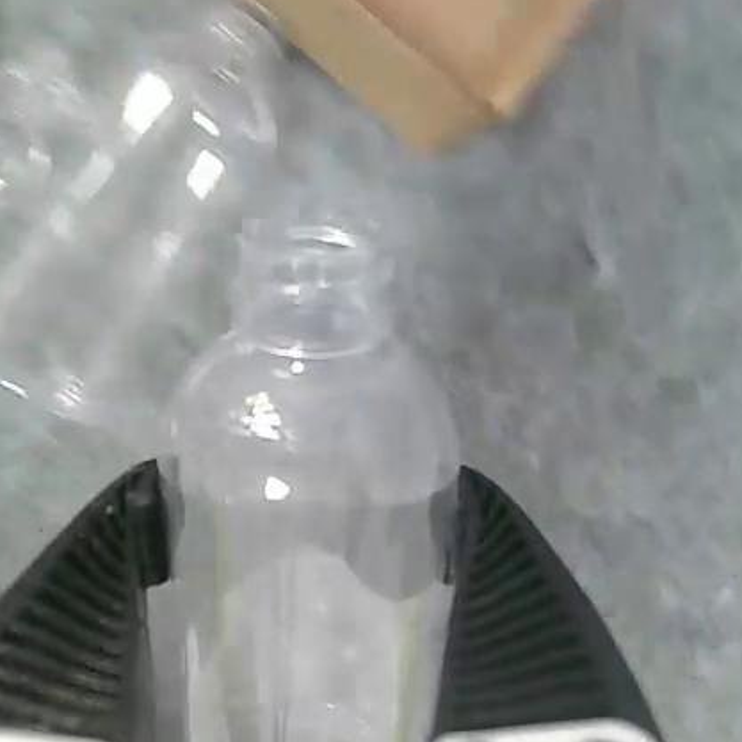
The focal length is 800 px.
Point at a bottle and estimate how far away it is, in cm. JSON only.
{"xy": [111, 298], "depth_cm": 22.2}
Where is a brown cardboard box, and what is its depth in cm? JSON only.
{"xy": [440, 27], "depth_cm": 23.1}
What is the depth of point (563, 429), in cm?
24.7
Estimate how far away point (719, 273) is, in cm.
25.1
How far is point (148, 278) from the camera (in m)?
0.223
